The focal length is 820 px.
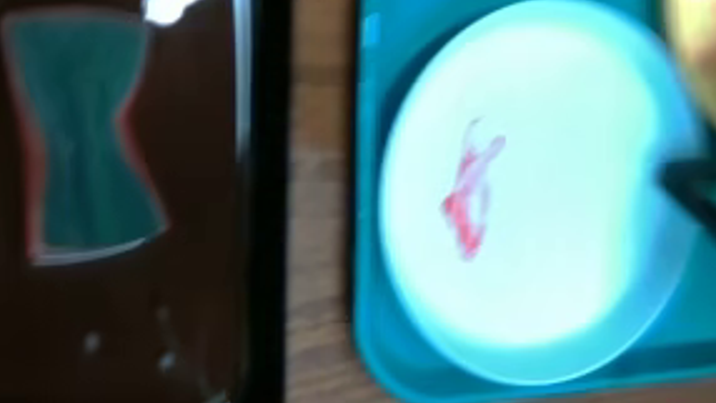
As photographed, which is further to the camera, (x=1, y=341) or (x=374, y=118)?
(x=374, y=118)

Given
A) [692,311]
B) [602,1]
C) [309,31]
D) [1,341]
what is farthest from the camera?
[692,311]

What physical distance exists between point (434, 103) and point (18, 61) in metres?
0.182

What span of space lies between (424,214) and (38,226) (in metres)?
0.170

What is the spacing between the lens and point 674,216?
0.445 metres

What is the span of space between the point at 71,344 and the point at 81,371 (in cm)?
1.2

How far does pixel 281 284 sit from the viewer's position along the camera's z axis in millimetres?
348

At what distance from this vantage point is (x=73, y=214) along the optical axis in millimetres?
326

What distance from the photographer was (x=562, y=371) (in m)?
0.427

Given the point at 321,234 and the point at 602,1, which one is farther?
the point at 602,1

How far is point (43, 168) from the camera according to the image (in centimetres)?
32.0

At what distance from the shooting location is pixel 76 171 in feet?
1.062

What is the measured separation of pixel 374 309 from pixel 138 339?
0.350 ft

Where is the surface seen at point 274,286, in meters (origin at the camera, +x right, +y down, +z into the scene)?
(-0.036, 0.036, 0.354)

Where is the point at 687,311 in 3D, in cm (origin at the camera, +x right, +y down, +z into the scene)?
(18.3, 6.1, 46.1)

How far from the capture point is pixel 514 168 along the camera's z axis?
1.325 feet

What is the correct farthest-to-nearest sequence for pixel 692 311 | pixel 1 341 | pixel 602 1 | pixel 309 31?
pixel 692 311 → pixel 602 1 → pixel 309 31 → pixel 1 341

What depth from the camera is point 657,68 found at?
427 mm

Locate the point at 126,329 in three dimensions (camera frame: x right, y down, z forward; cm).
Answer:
(-9.6, 5.2, 34.1)

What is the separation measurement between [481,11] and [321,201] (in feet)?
0.396

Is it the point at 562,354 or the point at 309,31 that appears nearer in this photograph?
the point at 309,31

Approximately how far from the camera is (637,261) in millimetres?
440

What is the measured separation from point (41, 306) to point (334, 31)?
0.169 meters
